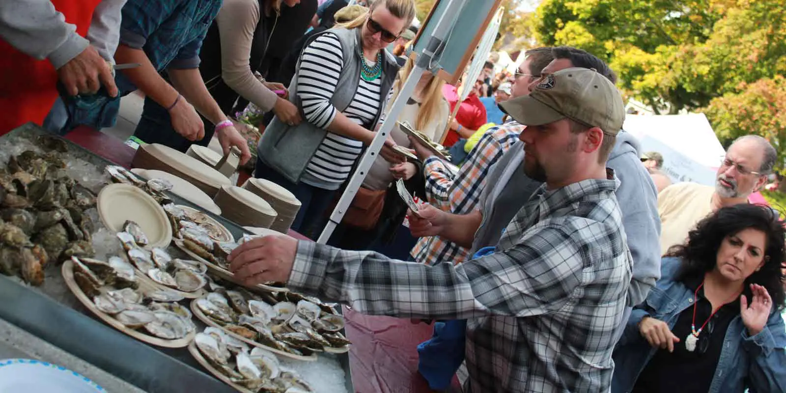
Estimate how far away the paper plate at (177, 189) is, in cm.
218.0
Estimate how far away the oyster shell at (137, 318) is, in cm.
124.5
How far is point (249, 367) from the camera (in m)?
1.352
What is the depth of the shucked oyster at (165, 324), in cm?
130.6
